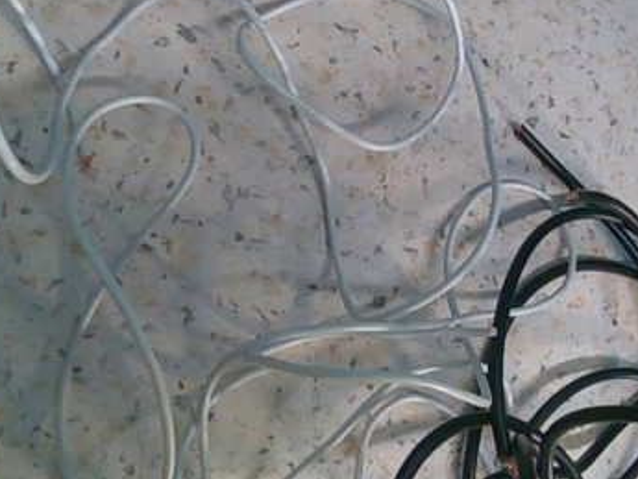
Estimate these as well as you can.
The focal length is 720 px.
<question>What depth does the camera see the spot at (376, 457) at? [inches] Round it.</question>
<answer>6in</answer>
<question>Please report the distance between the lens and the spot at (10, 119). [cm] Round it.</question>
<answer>14cm</answer>
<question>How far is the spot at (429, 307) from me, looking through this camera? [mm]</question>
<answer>176mm</answer>
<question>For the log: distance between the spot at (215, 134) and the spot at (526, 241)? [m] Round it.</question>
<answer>0.08m</answer>
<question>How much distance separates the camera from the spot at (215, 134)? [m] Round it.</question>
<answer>0.16m</answer>
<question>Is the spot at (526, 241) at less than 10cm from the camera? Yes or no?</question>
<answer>No</answer>
